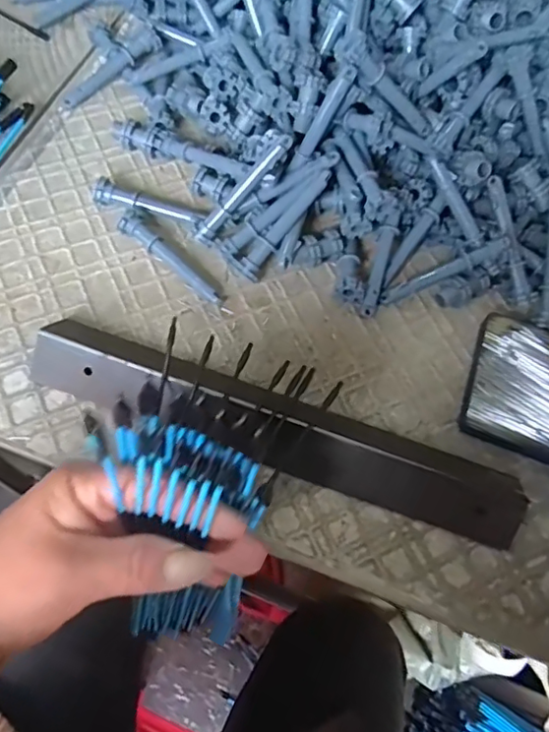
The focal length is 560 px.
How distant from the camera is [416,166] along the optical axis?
0.42 metres

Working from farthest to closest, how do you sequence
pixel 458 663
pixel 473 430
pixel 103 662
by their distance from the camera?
1. pixel 458 663
2. pixel 103 662
3. pixel 473 430

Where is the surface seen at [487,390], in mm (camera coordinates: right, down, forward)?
(143, 16, 378)

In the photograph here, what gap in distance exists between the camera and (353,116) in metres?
0.41

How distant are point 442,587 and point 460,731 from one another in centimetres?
63.2

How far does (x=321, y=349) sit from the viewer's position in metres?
0.39

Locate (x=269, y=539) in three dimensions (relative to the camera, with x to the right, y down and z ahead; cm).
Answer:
(-0.3, 10.4, 33.7)

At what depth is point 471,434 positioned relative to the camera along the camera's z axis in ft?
1.22

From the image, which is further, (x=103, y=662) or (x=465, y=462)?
(x=103, y=662)

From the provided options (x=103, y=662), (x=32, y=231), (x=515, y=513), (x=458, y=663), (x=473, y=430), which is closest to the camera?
(x=515, y=513)

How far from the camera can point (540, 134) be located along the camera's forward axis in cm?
41.5

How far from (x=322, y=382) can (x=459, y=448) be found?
10.0 cm

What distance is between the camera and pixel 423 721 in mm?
894

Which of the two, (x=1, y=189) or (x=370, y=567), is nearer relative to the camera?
(x=370, y=567)

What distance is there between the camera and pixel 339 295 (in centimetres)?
40.9

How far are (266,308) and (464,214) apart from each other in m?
0.16

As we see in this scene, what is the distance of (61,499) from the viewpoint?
0.776ft

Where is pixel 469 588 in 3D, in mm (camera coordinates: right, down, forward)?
(116, 132, 334)

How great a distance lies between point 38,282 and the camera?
39.6cm

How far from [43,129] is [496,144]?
1.159 ft

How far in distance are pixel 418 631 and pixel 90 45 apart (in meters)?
0.88

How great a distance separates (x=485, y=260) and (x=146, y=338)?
24.6 centimetres
